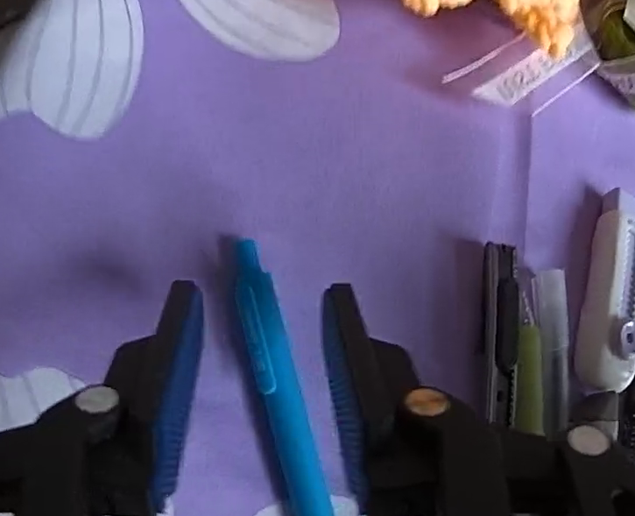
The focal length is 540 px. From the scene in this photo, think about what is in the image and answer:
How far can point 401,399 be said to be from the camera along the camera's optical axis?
0.287 ft

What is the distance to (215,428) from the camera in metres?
0.136

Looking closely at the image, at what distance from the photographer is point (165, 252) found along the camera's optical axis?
0.145 m

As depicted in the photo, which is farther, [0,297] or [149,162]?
[149,162]

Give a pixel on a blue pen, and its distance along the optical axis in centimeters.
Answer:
(298, 446), 13.5 centimeters

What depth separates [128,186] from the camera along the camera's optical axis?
0.147 meters

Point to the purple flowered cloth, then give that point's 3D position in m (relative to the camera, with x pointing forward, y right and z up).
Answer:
[337, 135], at (0.172, 0.007, 0.040)

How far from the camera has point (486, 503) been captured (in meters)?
0.065

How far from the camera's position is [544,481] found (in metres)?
0.074

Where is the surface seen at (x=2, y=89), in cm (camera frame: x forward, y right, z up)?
(14.2, -9.9, 5.0)

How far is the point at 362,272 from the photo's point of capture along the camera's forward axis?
0.161 metres

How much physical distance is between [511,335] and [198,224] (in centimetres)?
10.1

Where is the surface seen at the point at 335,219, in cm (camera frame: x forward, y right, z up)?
(16.4, 0.6, 1.2)

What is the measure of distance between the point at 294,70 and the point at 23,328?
0.394ft

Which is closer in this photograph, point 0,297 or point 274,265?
point 0,297

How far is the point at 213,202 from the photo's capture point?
0.504ft

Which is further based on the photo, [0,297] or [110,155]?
[110,155]

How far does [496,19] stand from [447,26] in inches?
1.10
